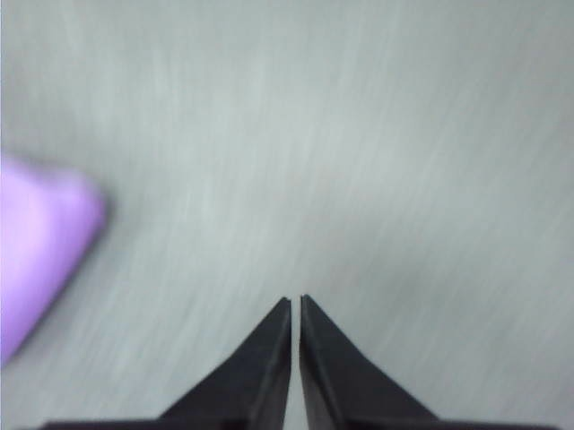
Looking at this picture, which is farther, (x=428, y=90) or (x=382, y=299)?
(x=428, y=90)

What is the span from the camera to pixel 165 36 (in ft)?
1.345

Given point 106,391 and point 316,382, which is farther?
point 106,391

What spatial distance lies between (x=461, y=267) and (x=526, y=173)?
0.366 feet

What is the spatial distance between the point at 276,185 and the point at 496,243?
7.06 inches

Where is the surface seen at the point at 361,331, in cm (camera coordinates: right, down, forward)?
(4.7, 8.3, 28.5)

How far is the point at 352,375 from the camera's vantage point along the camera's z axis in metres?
0.079

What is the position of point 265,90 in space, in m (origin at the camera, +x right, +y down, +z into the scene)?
(-0.028, -0.117, 0.385)

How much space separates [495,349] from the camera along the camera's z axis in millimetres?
281

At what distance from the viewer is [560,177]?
34.7cm

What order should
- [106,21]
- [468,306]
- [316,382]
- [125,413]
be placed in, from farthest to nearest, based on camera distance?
1. [106,21]
2. [468,306]
3. [125,413]
4. [316,382]

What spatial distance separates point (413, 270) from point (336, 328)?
219mm

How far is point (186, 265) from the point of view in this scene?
304mm

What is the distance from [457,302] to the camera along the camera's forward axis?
296mm

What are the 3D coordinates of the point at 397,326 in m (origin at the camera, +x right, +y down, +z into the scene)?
(0.073, 0.080, 0.287)

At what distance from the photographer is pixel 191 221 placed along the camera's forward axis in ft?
1.051

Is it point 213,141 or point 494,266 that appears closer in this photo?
point 494,266

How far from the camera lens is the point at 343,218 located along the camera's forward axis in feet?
1.066

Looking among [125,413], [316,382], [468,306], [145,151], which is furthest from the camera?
[145,151]

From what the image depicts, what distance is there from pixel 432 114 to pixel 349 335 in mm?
218

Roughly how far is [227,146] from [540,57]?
32.5 cm

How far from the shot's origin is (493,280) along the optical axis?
0.996 feet

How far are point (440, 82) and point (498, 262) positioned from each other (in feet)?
0.602
